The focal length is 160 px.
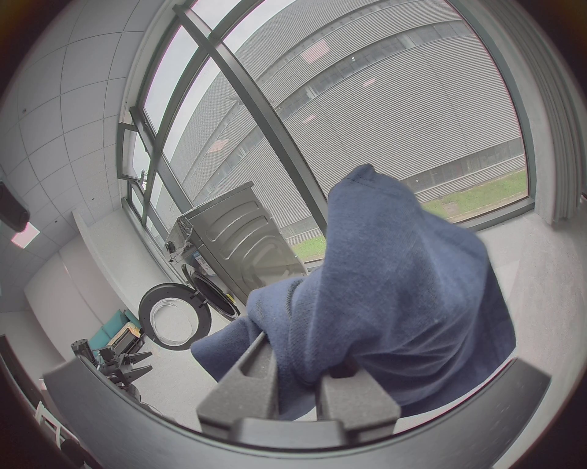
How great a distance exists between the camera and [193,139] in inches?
48.01

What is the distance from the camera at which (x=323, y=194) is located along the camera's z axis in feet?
3.38

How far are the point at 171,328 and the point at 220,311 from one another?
33.6 centimetres

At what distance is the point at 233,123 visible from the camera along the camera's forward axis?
0.98 meters

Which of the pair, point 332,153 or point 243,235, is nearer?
point 243,235

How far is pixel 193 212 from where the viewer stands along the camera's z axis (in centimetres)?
49.3

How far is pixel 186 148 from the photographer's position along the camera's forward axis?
1319 millimetres

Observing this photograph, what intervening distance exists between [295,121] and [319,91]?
0.755ft

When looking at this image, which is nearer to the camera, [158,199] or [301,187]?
[301,187]

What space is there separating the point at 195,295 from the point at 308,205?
2.863 ft

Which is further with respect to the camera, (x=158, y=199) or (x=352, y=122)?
(x=158, y=199)

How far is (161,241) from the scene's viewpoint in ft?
10.01

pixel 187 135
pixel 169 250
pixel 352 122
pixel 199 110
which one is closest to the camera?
pixel 169 250

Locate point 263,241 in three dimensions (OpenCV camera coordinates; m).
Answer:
(-0.135, 0.034, 0.710)

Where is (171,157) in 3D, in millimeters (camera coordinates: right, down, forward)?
(-1454, -919, 1487)

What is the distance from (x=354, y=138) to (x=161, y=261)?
4.63 meters

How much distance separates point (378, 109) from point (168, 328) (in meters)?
1.71

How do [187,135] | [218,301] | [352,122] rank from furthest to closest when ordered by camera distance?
1. [187,135]
2. [218,301]
3. [352,122]

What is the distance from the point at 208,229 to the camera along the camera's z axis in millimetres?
525

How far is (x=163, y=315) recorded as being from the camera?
70.0cm

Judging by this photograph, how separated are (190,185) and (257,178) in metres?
1.03

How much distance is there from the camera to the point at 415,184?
76.0 centimetres

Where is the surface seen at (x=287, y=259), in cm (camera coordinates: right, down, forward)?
(-3.1, 13.0, 79.3)
